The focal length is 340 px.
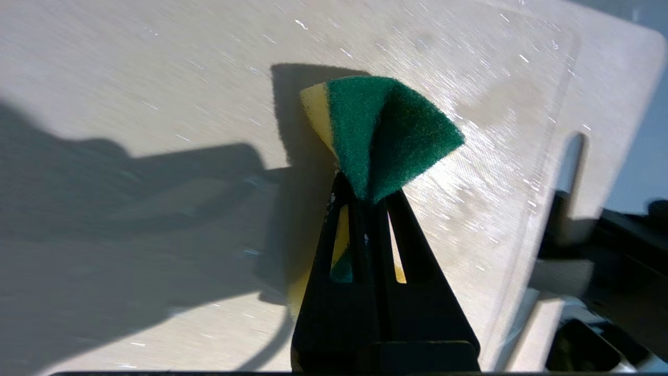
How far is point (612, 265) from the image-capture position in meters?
0.185

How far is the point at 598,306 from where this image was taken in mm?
192

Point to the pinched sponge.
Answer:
(386, 130)
